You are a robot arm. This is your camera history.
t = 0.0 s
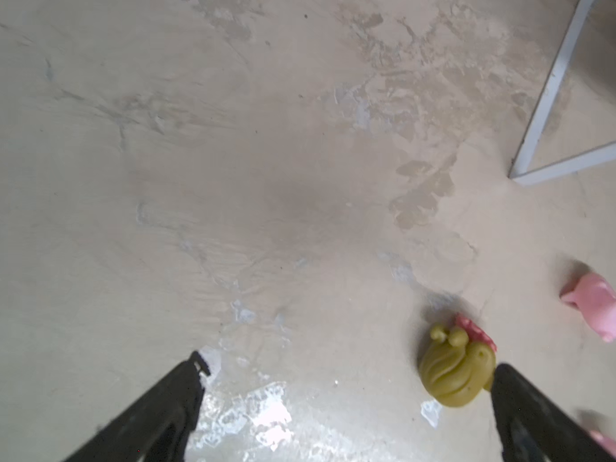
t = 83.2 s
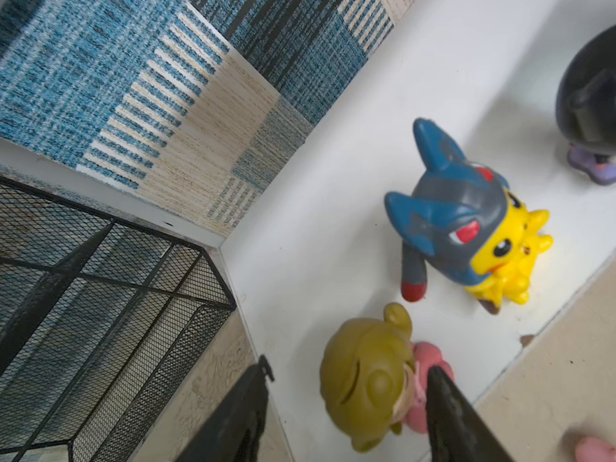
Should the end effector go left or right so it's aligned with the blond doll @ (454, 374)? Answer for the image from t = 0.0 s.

Right

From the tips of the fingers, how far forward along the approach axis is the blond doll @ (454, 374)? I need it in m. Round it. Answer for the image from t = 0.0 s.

0.06m

